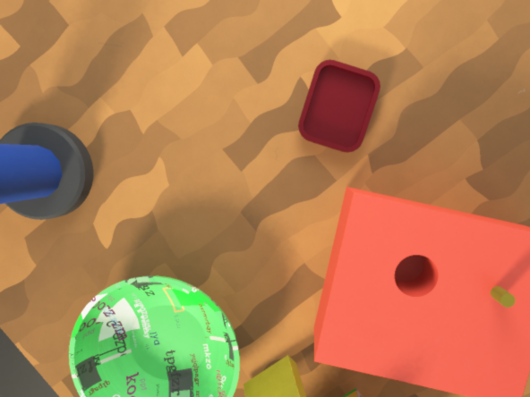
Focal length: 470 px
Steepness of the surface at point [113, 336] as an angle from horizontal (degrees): 38
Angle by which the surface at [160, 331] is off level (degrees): 0
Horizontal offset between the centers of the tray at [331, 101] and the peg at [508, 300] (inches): 7.6
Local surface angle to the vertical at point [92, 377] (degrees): 29
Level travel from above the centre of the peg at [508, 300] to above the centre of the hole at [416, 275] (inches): 2.5
